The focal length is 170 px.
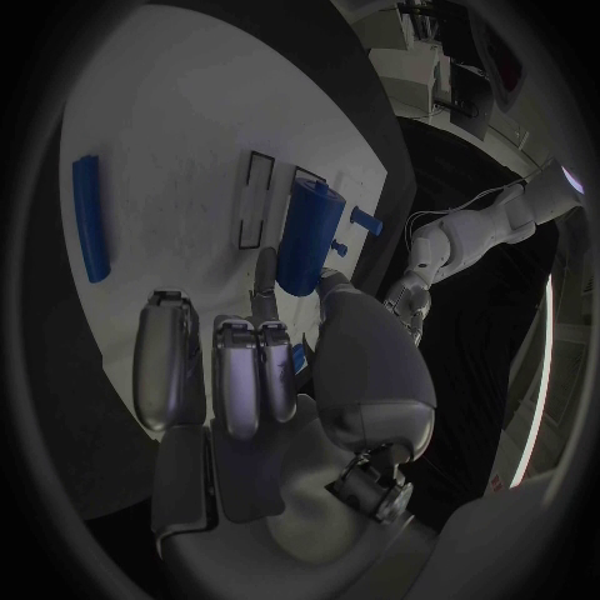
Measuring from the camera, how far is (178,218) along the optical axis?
3.34 inches

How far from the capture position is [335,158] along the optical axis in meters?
0.153

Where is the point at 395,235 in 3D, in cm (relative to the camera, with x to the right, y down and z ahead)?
(34.0, -17.5, 50.2)

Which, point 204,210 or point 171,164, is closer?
point 171,164

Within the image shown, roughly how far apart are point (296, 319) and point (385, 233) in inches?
12.83

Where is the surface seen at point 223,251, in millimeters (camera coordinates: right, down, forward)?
(-56, -29, 120)

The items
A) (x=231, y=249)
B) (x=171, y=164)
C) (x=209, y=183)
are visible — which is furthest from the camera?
(x=231, y=249)

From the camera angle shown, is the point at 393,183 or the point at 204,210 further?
the point at 393,183

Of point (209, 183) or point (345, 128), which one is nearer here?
point (209, 183)

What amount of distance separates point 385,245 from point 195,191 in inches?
19.50

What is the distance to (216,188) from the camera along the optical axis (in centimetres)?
9.5

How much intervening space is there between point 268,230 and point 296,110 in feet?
0.275

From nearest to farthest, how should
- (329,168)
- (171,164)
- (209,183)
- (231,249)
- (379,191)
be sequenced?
(171,164)
(209,183)
(231,249)
(329,168)
(379,191)

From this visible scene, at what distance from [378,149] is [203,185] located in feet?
0.831

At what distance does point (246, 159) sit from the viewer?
0.322ft

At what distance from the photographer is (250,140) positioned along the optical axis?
0.093m

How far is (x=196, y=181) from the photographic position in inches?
3.28

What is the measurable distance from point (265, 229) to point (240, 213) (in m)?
0.024

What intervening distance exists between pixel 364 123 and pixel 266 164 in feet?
0.525

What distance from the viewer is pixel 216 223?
106 millimetres

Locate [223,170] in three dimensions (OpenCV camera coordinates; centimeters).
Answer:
(-4.8, -6.7, 9.1)

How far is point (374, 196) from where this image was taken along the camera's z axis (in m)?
0.253

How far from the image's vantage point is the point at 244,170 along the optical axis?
0.331 ft
